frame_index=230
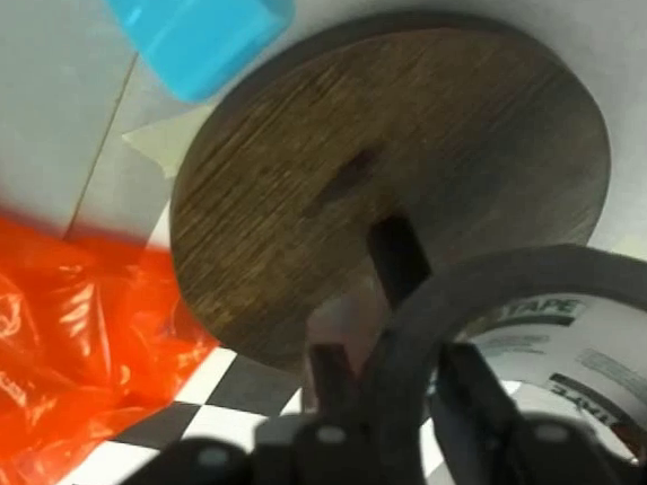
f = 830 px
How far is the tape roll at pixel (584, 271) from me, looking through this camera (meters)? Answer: 0.189 m
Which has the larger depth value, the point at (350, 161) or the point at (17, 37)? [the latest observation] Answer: The point at (350, 161)
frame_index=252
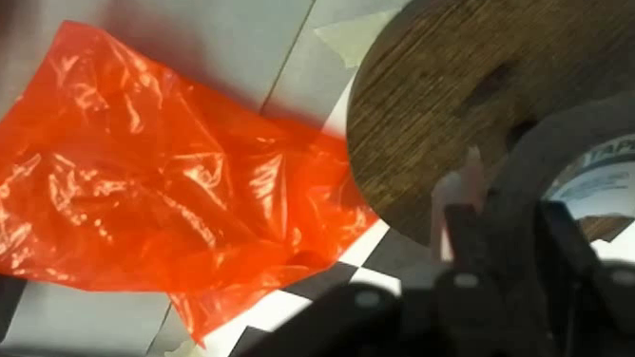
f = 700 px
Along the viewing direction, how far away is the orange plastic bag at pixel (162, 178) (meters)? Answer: 0.339 m
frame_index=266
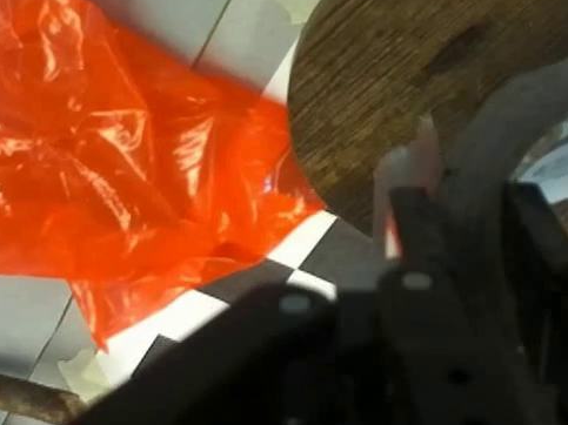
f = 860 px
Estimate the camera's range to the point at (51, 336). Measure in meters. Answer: 0.476 m
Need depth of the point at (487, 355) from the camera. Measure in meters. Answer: 0.103 m
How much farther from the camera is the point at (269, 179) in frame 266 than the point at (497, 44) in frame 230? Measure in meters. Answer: 0.105 m
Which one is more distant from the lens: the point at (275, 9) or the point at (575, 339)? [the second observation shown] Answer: The point at (275, 9)
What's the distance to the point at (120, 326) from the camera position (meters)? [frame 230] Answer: 0.336 m
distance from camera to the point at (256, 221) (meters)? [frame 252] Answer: 0.367 m
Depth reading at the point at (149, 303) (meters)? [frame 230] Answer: 0.336 m
